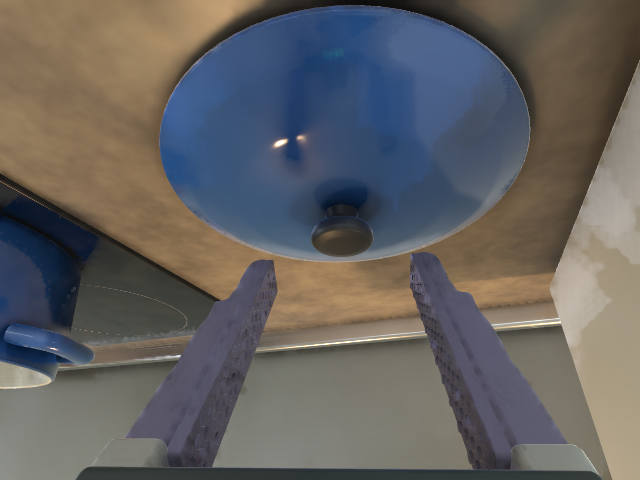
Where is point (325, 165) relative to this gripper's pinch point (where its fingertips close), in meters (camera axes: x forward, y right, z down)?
(0.003, -0.007, -0.050)

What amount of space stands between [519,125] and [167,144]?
16.7 centimetres

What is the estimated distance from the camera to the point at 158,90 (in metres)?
0.165

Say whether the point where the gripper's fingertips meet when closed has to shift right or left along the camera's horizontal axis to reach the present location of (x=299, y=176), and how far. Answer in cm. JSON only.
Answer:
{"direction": "left", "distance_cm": 2.0}

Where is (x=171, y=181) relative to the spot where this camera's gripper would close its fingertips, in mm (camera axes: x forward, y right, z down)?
(39, -94, -48)

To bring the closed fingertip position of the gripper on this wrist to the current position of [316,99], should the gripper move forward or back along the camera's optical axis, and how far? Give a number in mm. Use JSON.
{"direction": "back", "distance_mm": 21}

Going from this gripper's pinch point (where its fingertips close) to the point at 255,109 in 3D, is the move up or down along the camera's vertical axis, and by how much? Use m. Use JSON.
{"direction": "up", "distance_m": 0.069}

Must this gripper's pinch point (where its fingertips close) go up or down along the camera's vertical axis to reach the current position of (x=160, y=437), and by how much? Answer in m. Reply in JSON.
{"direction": "down", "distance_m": 0.026}

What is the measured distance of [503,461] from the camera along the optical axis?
0.068 m

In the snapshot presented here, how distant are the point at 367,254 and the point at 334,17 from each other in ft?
0.529

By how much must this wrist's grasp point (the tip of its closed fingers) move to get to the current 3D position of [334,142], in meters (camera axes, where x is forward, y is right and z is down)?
(-0.007, -0.004, -0.058)

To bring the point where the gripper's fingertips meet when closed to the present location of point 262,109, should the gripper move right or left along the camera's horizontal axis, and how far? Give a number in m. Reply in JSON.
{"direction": "left", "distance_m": 0.034}

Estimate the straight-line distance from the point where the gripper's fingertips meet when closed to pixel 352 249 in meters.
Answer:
0.030

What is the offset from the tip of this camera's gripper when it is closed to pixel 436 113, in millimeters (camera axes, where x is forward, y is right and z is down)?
(-14, 39, -68)

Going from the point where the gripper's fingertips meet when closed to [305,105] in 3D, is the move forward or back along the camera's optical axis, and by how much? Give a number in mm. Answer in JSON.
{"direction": "back", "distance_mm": 19}

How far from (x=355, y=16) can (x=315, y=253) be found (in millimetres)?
155

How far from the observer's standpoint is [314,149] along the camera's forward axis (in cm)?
16.4

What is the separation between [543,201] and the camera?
0.238 meters

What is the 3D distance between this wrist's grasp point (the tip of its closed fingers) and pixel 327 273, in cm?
16.9

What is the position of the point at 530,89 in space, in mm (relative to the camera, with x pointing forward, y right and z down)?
(164, 94, -67)
